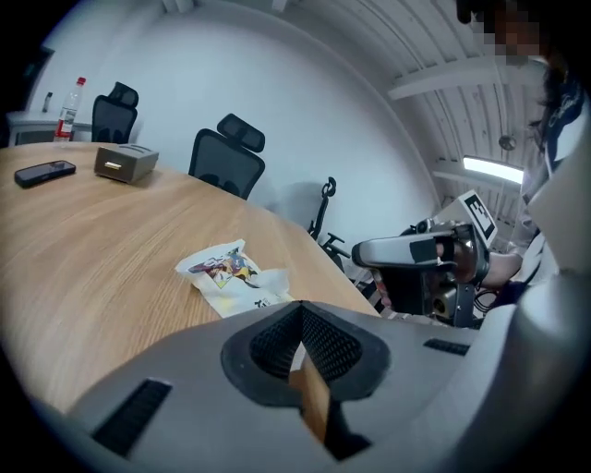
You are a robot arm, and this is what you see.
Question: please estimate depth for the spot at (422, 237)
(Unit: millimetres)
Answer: 105

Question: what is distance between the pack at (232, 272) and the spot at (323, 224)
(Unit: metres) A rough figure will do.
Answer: 1.73

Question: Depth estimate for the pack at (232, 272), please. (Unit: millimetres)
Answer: 146

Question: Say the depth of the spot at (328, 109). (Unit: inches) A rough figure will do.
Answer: 48

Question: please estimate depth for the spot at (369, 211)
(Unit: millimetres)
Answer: 1984

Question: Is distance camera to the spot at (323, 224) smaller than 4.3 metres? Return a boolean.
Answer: True

